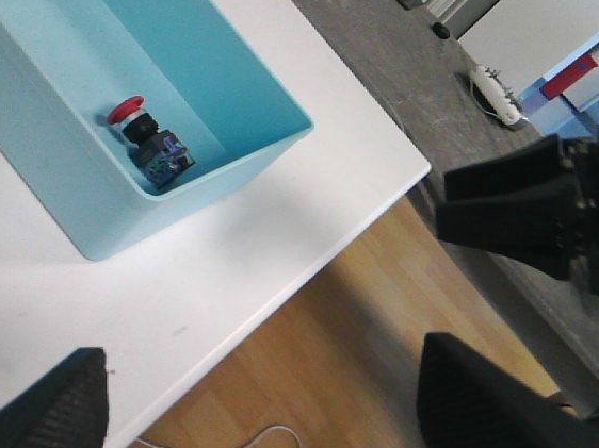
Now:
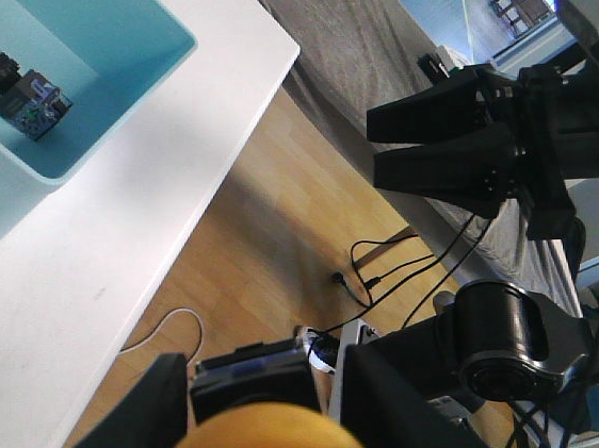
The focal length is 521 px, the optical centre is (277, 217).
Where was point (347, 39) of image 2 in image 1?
hidden
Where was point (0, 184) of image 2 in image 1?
[111, 198]
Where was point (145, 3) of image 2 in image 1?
[276, 92]
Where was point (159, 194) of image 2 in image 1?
[258, 258]
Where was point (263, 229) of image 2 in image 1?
[384, 361]
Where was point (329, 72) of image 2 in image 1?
hidden
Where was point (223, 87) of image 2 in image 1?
[342, 182]
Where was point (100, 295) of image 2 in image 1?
[179, 332]
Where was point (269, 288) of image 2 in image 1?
[381, 429]
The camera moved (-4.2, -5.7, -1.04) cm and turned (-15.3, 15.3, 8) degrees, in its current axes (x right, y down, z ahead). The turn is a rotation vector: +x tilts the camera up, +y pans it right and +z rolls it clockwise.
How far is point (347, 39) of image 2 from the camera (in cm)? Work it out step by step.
In image 1: hidden, so can't triangulate
Estimated depth: about 94.5 cm
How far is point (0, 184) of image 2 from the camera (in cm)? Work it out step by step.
In image 1: (111, 198)
Lens distortion: small
Corrected for the turn = (111, 198) rotated by (15.3, -15.3, -8) degrees = (-86, 80)
Disparity in y = 80 - 184 = -104 px
Pixels from centre = 80 - 217 = -137 px
Depth = (focal length * move down - pixels from centre * move ahead) / disparity = (521 * (-5.7) - (-137) * (-1.04)) / (-104) = (-2969.7 - 142.48) / (-104) = -3112.18 / (-104) = 29.9 cm
